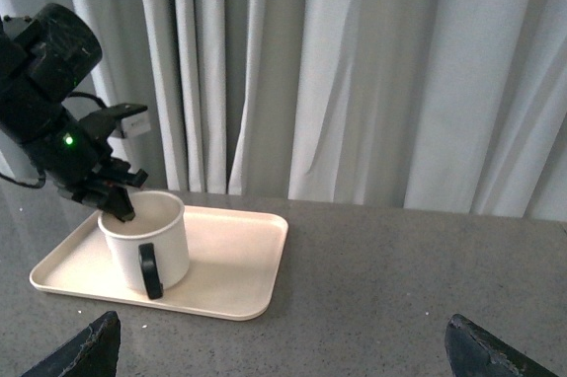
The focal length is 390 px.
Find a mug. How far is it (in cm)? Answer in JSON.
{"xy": [148, 246], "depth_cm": 40.9}
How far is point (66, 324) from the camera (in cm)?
43.4
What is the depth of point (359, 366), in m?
0.38
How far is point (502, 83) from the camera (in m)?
0.49
